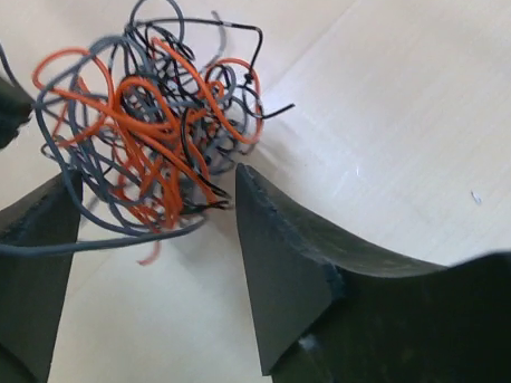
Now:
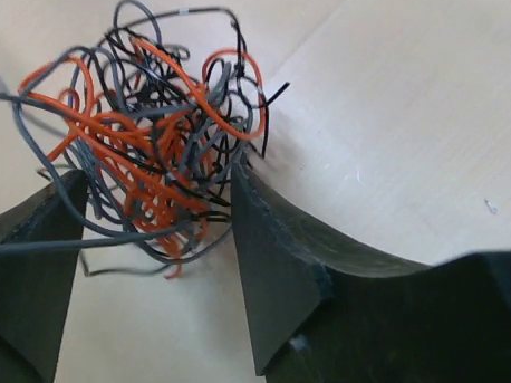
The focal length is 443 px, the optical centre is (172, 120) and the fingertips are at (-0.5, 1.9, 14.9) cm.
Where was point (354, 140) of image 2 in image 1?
[353, 138]
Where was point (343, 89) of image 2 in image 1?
[343, 93]
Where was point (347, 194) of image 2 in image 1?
[347, 189]
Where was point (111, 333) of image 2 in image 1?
[112, 312]
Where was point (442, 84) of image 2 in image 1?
[433, 87]
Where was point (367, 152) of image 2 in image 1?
[366, 149]
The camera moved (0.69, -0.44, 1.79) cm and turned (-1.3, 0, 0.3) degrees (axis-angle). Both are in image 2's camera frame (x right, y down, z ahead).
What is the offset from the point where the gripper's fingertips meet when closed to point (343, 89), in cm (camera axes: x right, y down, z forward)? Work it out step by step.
Same point in image 1: (343, 93)
Lens distortion: small
Corrected for the turn = (343, 93) rotated by (1.3, 0, -0.3) degrees = (343, 82)
Shift in y = 82 - 89 = -7 px, too small to triangulate
Depth by eye: about 18.7 cm
Right of the camera = (x - centre x) * depth / focal length = (343 - 172) * 18.7 / 443 = 7.2 cm
Down from the camera = (y - centre y) * depth / focal length = (89 - 120) * 18.7 / 443 = -1.3 cm
Offset = (right, down, depth) - fingertips = (7.2, -1.3, 18.7) - (-0.5, 1.9, 14.9) = (7.7, -3.2, 3.8) cm
If I closed now, would that point be between the fingertips? no
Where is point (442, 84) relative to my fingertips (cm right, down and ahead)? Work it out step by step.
Same point in image 1: (433, 87)
Lens distortion: small
Corrected for the turn = (433, 87) rotated by (1.3, 0, -0.3) degrees = (433, 76)
Shift in x = 433 - 442 = -9 px, too small to triangulate
Depth by eye: about 17.2 cm
Right of the camera = (x - centre x) * depth / focal length = (442 - 172) * 17.2 / 443 = 10.5 cm
Down from the camera = (y - centre y) * depth / focal length = (84 - 120) * 17.2 / 443 = -1.4 cm
Offset = (right, down, depth) - fingertips = (10.5, -1.4, 17.2) - (-0.5, 1.9, 14.9) = (11.0, -3.3, 2.3) cm
If I closed now, would that point be between the fingertips? no
